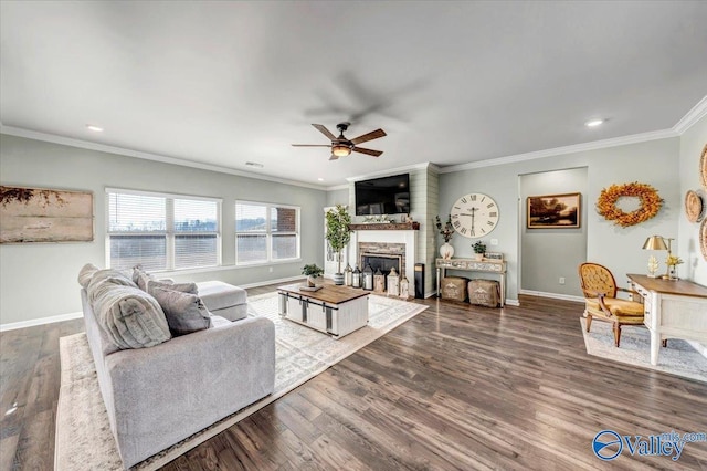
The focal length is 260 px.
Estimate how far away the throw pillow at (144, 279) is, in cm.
276.6
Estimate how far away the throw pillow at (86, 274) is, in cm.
298.6
